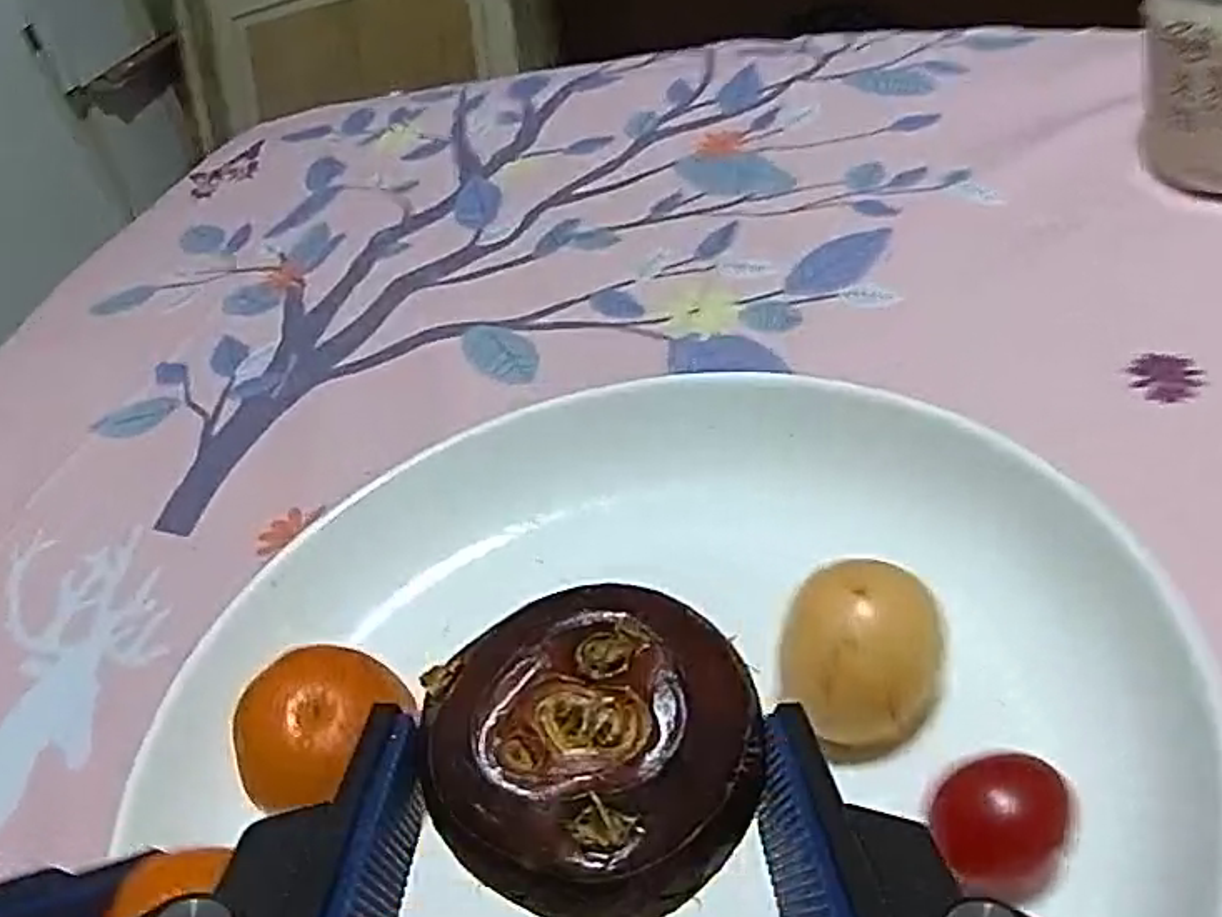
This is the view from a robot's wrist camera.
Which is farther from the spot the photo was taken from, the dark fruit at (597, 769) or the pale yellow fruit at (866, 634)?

pale yellow fruit

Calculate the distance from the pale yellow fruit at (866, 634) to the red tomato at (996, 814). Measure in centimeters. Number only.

4.9

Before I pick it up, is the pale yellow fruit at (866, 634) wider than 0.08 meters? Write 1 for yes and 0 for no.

0

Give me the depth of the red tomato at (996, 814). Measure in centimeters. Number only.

18.2

